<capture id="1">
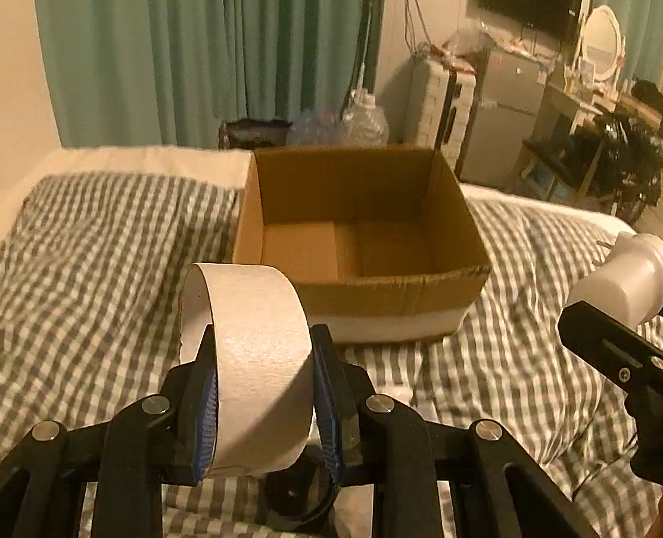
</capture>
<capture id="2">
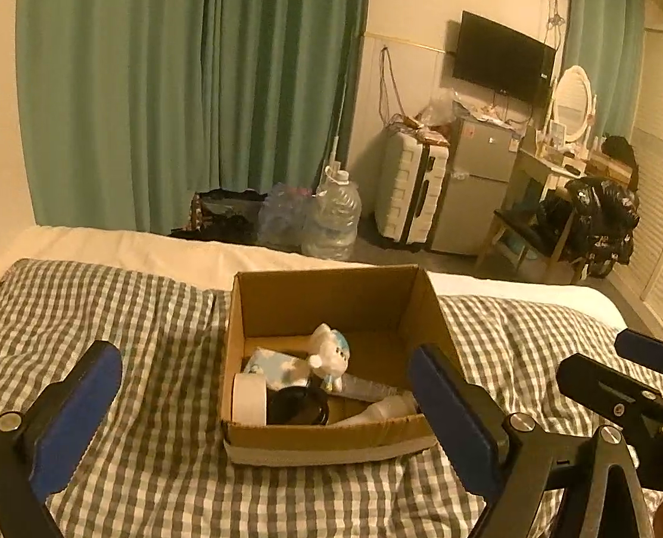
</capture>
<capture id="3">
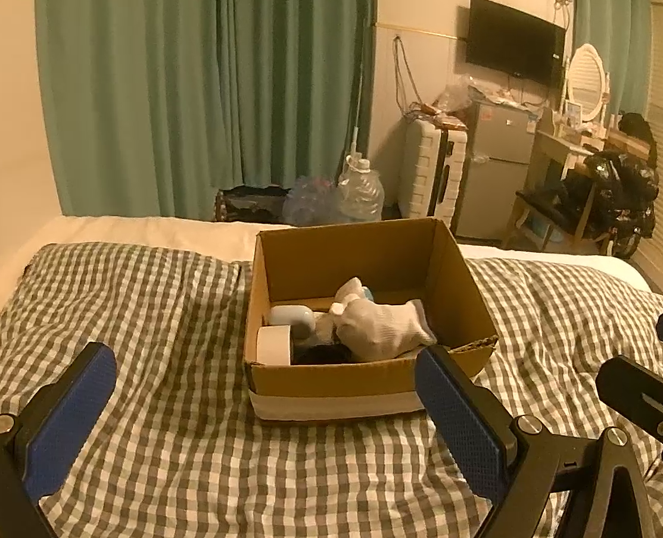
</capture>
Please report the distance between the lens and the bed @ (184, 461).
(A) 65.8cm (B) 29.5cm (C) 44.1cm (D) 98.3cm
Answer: B
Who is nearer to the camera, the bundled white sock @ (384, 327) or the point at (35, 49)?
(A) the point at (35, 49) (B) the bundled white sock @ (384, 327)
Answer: B
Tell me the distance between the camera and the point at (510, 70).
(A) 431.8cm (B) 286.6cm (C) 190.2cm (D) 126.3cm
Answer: C
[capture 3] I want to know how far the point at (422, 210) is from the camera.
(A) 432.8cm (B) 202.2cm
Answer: B
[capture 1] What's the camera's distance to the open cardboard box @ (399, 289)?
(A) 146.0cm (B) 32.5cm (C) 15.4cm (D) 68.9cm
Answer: B
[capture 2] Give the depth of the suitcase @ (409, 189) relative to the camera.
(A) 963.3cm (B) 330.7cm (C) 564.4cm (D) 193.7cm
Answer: D
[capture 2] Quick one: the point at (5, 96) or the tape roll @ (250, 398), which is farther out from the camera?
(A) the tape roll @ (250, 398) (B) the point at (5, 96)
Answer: B
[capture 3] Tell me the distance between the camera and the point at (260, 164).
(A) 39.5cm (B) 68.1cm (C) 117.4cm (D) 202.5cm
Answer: D
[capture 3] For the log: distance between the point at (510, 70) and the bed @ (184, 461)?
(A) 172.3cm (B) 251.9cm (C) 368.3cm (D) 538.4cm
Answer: B
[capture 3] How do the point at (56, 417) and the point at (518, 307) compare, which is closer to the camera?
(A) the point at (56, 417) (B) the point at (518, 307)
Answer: A
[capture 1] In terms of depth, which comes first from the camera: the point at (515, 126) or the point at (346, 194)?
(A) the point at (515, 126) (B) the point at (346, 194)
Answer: B
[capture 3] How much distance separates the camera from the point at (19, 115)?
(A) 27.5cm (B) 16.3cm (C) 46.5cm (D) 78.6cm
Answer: C
